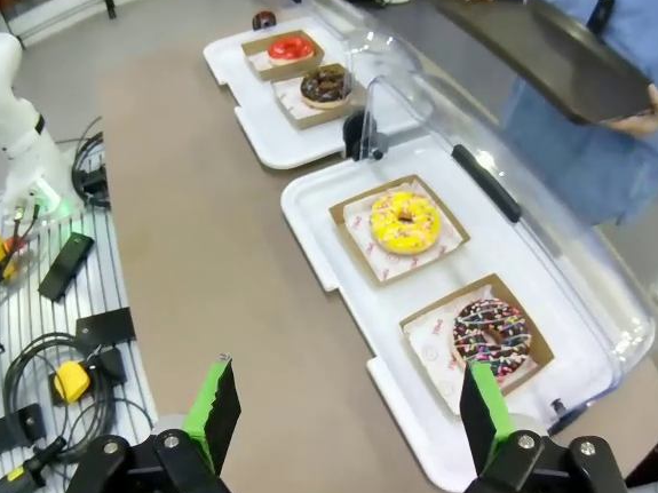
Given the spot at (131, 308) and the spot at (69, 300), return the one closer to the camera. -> the spot at (131, 308)
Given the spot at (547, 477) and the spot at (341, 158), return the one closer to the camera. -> the spot at (547, 477)
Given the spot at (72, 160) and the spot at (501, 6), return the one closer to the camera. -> the spot at (501, 6)
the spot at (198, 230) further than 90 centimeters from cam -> no
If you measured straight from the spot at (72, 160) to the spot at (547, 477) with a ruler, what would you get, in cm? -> around 106.5 centimeters
